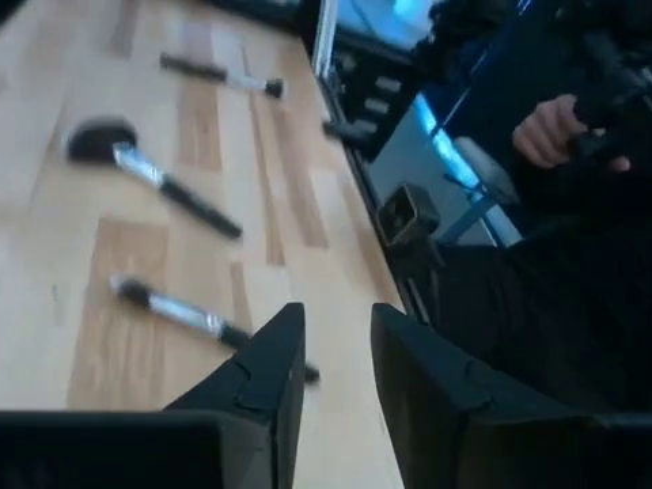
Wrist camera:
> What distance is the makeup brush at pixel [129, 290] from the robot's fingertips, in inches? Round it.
The gap is 7 in.
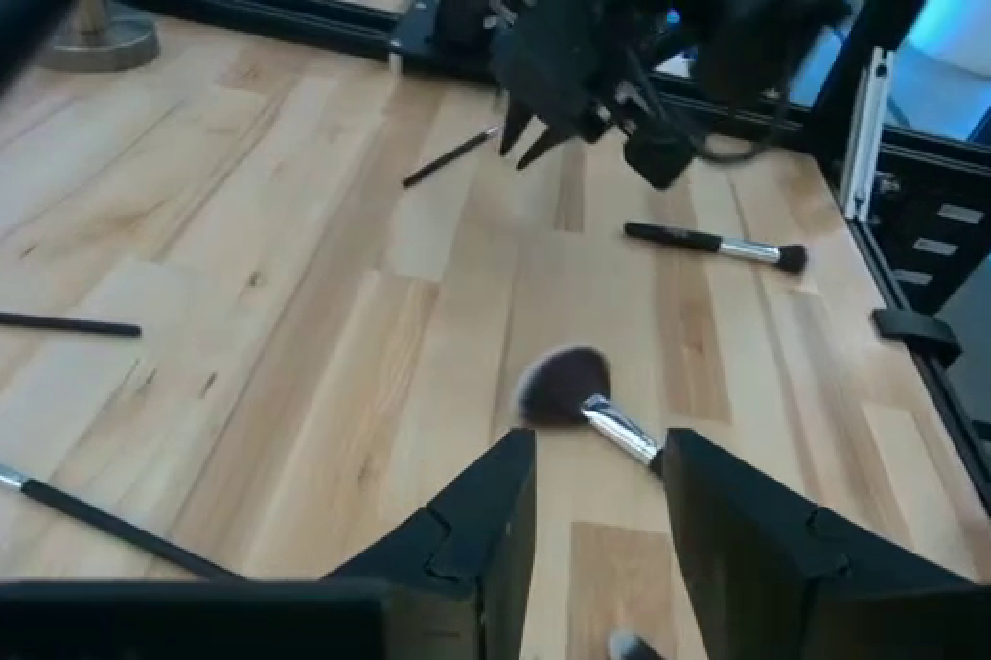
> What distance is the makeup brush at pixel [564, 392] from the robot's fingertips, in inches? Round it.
The gap is 8 in.
